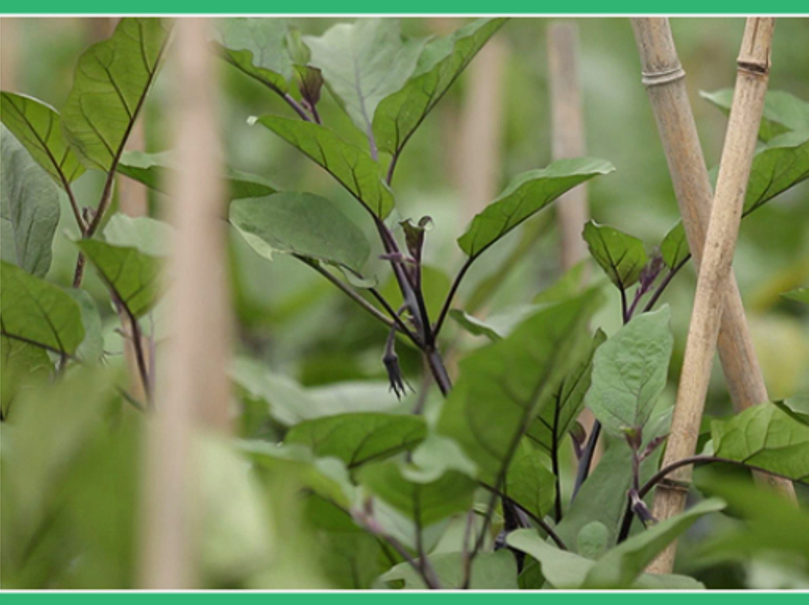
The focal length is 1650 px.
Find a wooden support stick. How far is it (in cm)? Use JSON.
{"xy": [191, 325], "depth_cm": 67.0}
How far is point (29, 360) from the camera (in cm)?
86.1
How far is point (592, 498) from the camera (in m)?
0.88
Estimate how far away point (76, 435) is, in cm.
74.7
